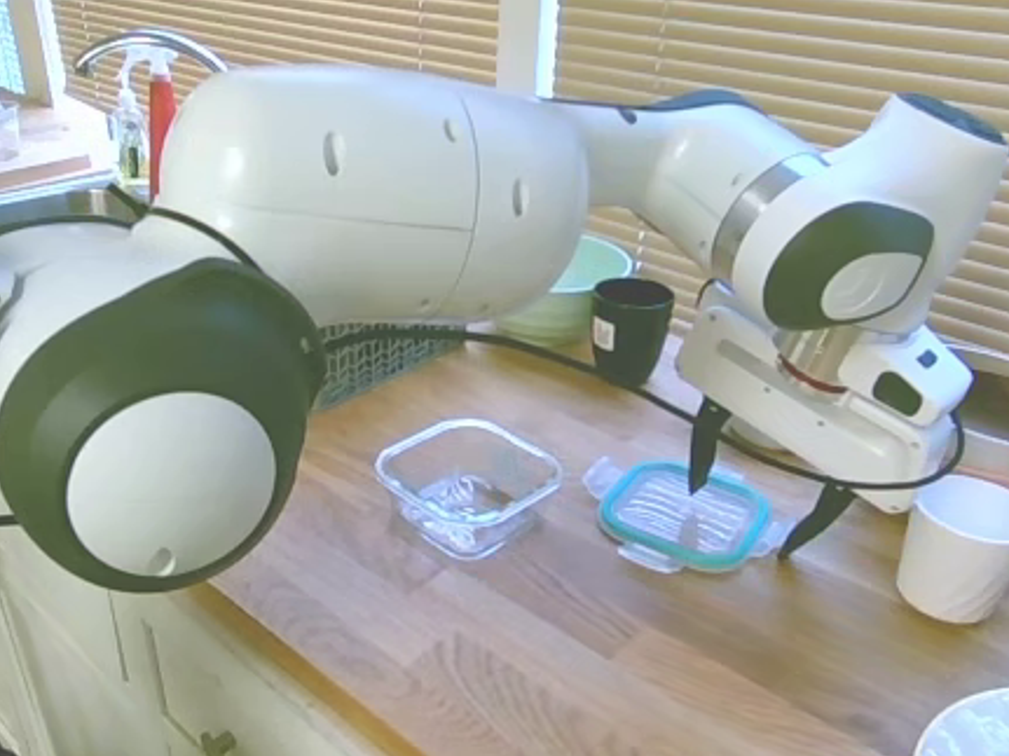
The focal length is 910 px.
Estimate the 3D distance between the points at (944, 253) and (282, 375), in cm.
42.7
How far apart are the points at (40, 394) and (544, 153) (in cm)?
21.8
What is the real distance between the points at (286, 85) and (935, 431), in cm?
47.1
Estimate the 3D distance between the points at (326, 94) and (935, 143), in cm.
35.7
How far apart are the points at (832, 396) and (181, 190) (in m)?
0.478
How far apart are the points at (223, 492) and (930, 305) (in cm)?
48.2
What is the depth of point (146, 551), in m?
0.297
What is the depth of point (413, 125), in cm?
34.6
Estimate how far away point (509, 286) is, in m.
0.389
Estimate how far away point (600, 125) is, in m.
0.513
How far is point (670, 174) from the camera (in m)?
0.555
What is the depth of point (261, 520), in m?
0.321
